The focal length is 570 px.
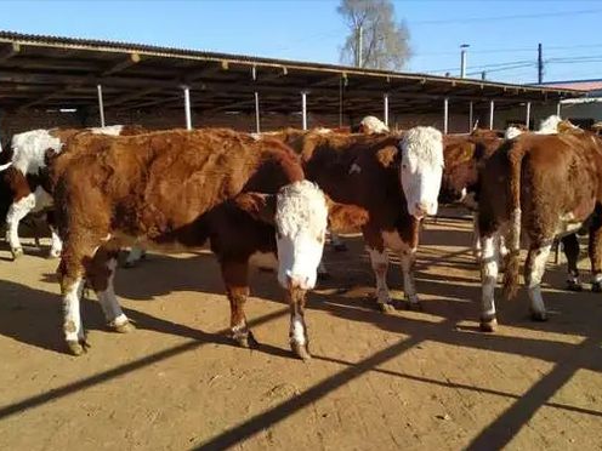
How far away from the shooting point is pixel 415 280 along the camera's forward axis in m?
7.52

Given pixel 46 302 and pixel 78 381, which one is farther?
pixel 46 302

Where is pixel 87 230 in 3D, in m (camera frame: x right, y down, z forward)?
(-1.92, 0.05, 5.28)

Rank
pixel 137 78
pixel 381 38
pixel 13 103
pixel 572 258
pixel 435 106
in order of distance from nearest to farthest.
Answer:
pixel 572 258 < pixel 137 78 < pixel 13 103 < pixel 435 106 < pixel 381 38

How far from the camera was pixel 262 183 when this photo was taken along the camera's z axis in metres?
5.26

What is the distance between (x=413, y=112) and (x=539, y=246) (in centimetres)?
2114

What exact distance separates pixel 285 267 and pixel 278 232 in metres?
0.30

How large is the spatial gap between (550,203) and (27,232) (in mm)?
10730

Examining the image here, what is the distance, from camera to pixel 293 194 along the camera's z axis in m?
4.62

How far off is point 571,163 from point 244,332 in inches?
142

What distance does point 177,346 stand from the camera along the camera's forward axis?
17.9 ft

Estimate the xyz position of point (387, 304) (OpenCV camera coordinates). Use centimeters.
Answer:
(96, 87, 626)

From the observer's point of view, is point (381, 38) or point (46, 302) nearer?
point (46, 302)

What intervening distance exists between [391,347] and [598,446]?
2036 mm

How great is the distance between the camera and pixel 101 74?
1168 centimetres

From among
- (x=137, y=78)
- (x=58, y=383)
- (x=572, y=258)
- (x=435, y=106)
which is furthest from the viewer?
(x=435, y=106)

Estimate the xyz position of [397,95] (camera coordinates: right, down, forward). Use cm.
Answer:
(302, -409, 1780)

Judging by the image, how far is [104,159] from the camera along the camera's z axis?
17.7 feet

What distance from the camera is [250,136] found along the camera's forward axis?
593cm

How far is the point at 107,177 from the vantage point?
17.5 ft

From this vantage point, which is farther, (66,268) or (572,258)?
(572,258)

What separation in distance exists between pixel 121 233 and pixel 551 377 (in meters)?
3.94

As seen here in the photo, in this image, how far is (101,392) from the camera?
15.0 feet
